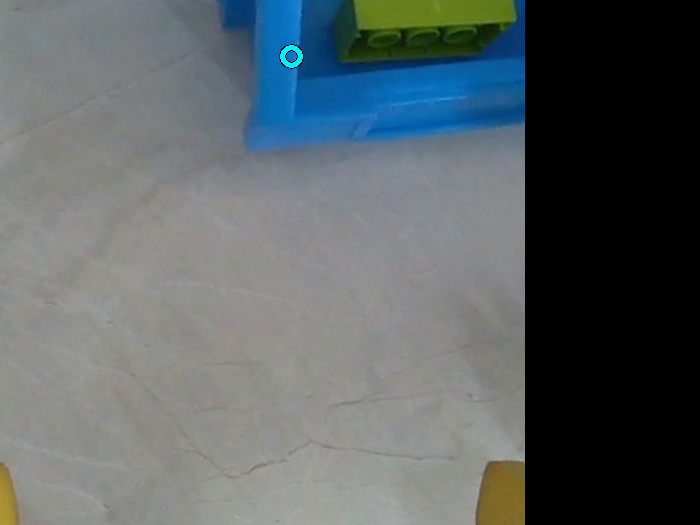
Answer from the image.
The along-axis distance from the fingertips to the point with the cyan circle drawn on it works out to 13 centimeters.
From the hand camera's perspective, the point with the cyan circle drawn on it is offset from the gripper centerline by 4 centimeters up.
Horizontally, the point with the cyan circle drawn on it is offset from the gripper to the right.
